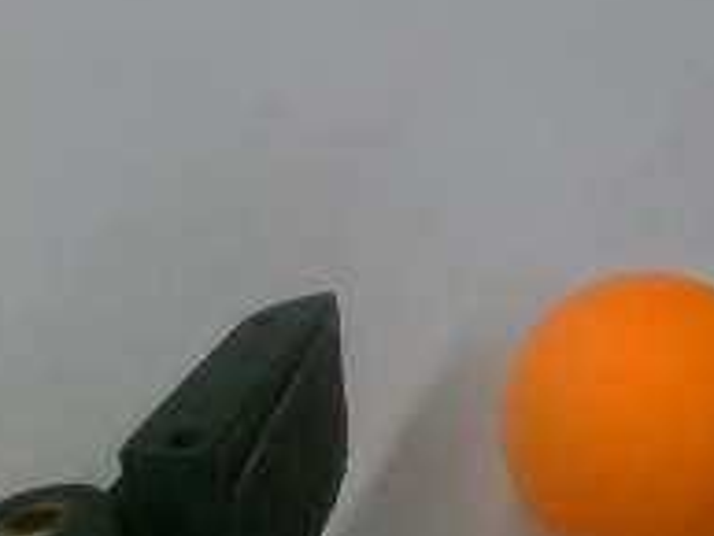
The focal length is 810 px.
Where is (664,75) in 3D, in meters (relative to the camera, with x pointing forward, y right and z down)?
(0.185, 0.074, -0.047)

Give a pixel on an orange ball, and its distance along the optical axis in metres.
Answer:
(652, 415), 0.087 metres

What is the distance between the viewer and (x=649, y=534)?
0.296 ft

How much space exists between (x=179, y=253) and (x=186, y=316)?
0.59 inches

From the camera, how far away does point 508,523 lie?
0.12 meters

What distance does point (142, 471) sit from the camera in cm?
6.8

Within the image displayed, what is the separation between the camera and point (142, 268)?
15.6 cm

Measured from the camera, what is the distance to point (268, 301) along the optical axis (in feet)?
0.49

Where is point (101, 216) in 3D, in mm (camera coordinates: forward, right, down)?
(165, -47, -10)

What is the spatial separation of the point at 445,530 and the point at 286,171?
8.3 centimetres

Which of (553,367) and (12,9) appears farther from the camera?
(12,9)

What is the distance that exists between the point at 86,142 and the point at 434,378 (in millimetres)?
91

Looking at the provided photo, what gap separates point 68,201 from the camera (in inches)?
6.59

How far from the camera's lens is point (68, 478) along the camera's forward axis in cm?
12.9

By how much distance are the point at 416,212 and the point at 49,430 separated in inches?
2.88

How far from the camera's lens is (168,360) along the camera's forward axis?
14.2cm

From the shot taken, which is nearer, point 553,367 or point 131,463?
point 131,463

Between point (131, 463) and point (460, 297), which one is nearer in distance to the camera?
point (131, 463)
